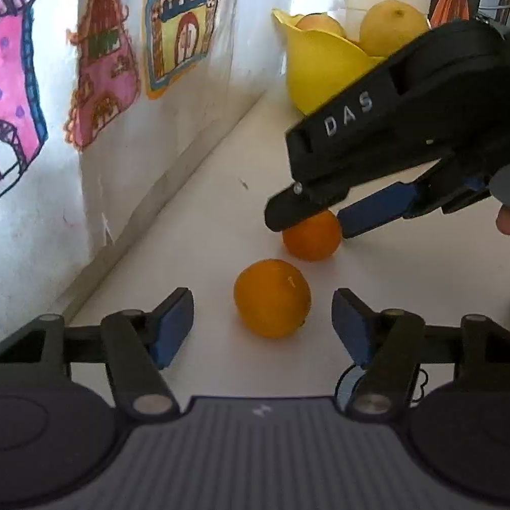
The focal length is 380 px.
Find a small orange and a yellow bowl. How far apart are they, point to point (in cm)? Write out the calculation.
Small orange: at (271, 293), depth ≈ 14.9 cm
Yellow bowl: at (324, 63), depth ≈ 29.0 cm
Difference across the image ≈ 15.9 cm
Depth difference = 29.0 - 14.9 = 14.1 cm
Total distance = sqrt(difference across the image^2 + depth difference^2) = sqrt(15.9^2 + 14.1^2) = 21.3 cm
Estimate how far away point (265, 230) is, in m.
0.221
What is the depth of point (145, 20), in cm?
13.2
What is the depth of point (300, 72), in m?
0.321
